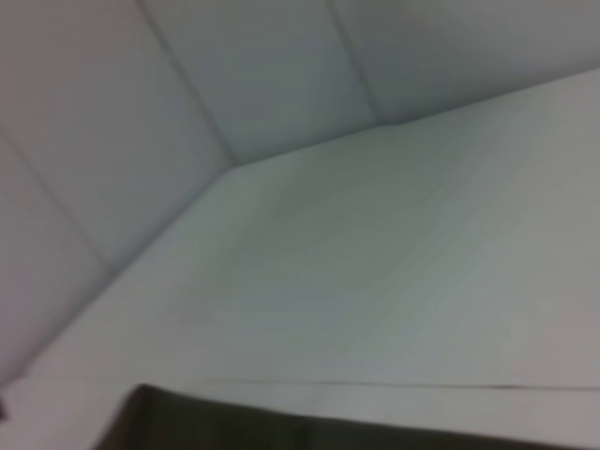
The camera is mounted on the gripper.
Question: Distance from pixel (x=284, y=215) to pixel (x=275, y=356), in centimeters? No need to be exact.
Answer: approx. 34 centimeters

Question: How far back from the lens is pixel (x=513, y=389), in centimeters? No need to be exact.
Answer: approx. 39 centimeters

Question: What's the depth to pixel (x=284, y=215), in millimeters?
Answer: approx. 862 millimeters

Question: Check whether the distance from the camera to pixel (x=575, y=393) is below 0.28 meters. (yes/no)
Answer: no

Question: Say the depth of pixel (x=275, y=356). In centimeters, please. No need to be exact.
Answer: approx. 56 centimeters

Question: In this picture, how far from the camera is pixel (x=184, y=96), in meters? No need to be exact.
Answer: approx. 1.14 meters

